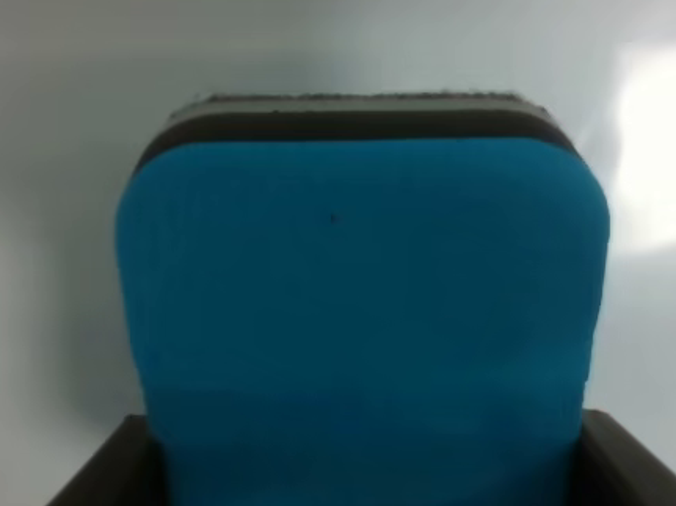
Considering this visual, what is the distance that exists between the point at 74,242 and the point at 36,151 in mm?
20

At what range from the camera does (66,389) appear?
0.200 metres

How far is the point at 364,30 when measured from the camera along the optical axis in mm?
173

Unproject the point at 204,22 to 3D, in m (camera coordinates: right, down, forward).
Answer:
(-0.024, -0.041, 0.170)

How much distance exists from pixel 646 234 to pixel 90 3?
0.117m

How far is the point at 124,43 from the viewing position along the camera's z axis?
0.170 m

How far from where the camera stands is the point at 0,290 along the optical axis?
18.9 centimetres

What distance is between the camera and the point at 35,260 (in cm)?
18.7

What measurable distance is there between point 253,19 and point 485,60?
1.71 inches

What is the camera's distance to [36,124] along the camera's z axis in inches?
6.92

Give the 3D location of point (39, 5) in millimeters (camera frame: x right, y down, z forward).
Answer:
(-52, -43, 167)

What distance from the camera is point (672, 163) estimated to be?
0.188m

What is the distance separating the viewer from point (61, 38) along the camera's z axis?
0.170 meters

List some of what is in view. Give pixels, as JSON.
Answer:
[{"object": "eraser", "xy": [361, 298]}]
